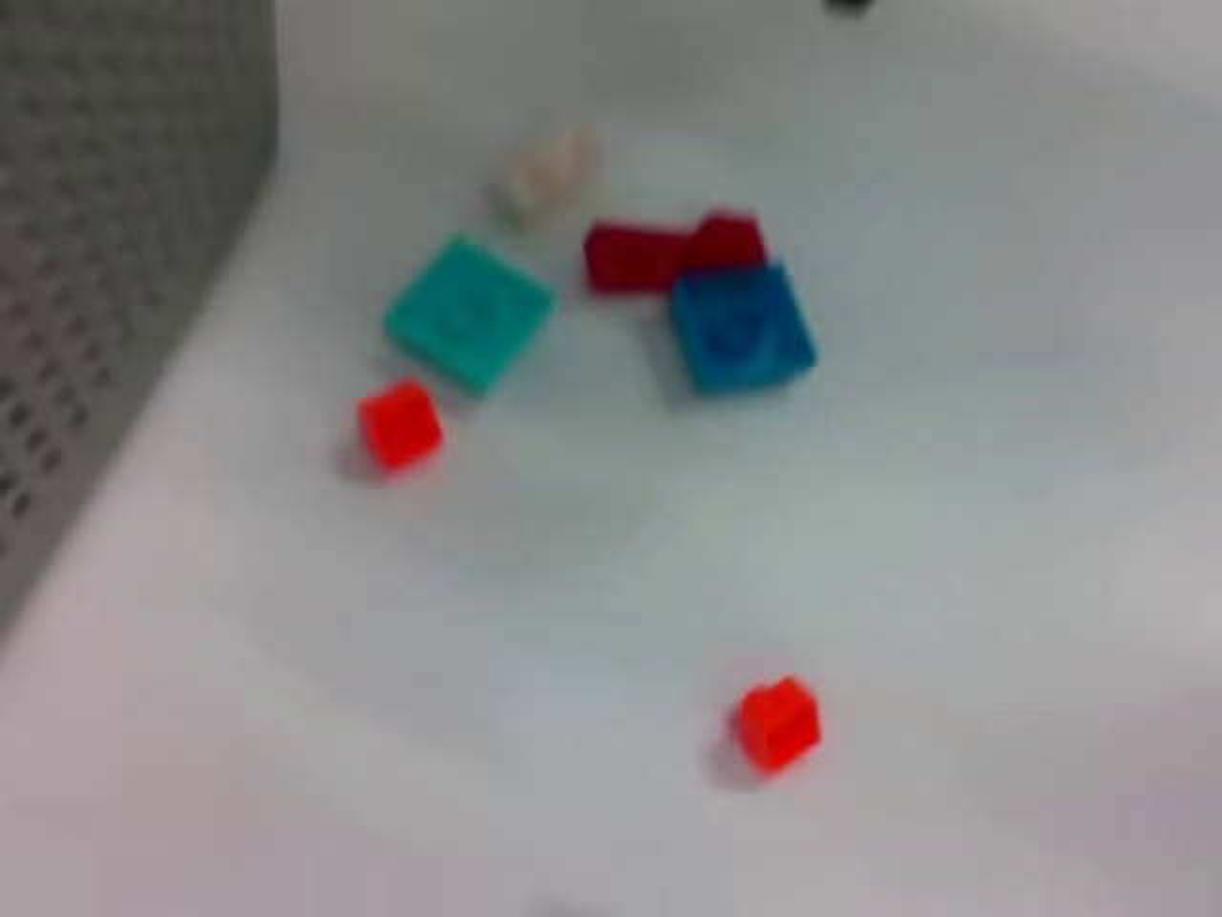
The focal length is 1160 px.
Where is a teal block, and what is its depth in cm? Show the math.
Location: (464, 314)
Opposite edges: (431, 369), (505, 260)
Span in pixels = √((505 − 431)² + (369 − 260)²) = 132 px
Real span ≈ 3.5 cm
Distance = focal length × real span ÷ span in pixels = 1160 × 3.5 ÷ 132 = 30.8 cm
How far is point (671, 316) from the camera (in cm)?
31.7
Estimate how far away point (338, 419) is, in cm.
28.9
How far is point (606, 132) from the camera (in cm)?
34.1
